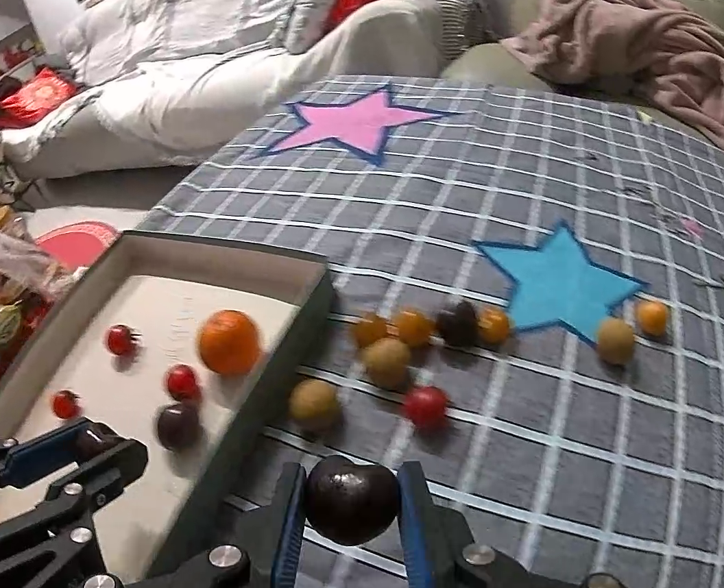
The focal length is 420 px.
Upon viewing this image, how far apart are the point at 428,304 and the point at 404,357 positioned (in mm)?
57

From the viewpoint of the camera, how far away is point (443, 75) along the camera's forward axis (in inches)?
31.51

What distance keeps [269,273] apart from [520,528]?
0.22 m

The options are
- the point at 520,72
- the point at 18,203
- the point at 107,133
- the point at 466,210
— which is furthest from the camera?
the point at 18,203

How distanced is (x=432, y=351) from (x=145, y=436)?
0.594 feet

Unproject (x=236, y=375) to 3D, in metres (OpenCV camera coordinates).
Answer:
(-0.076, 0.048, 0.244)

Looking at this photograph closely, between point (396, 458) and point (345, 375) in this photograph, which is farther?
point (345, 375)

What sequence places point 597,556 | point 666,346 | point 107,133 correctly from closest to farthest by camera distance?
1. point 597,556
2. point 666,346
3. point 107,133

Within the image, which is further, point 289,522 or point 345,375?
point 345,375

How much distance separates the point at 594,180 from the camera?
0.35 metres

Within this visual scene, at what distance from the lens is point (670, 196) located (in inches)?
13.04

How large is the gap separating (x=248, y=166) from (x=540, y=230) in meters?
0.30

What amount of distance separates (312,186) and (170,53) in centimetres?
183.5

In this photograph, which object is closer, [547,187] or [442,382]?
[442,382]

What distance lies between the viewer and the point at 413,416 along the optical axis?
20.1 cm

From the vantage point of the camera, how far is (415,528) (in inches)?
3.15

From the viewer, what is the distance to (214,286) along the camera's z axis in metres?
0.30

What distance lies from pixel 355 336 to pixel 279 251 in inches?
3.16

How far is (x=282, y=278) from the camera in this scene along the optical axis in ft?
0.93

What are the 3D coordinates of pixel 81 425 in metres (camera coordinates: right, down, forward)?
(-0.132, 0.056, 0.159)

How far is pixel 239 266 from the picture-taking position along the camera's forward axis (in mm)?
296

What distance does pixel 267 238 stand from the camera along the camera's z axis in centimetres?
33.9

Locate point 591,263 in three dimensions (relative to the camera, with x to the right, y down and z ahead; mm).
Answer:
(167, -29, 278)
